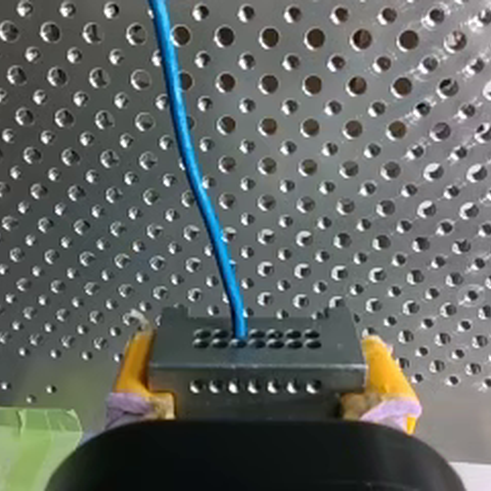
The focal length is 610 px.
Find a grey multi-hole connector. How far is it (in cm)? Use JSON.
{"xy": [275, 375], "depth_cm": 11.4}
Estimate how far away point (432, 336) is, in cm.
34.2
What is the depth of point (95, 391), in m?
0.39
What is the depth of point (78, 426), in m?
0.41
